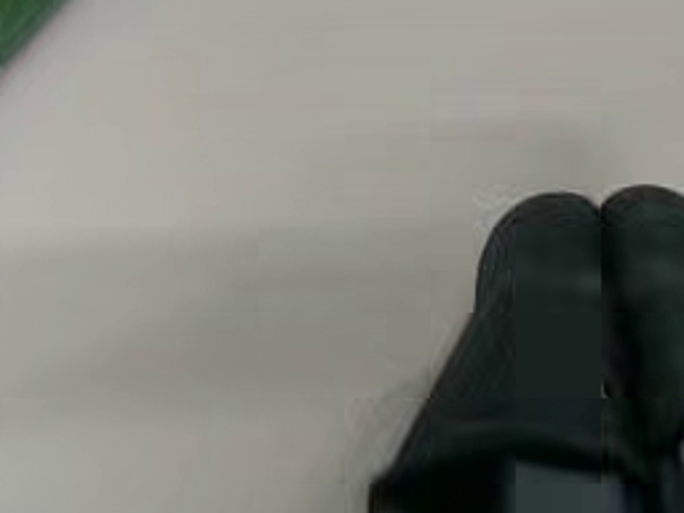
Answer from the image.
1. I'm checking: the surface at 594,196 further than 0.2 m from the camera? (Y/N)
N
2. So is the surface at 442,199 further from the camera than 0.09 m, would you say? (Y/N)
Y
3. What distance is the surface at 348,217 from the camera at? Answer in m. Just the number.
0.124
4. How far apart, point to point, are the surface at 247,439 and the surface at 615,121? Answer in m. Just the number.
0.056
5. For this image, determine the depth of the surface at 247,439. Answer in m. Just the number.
0.109
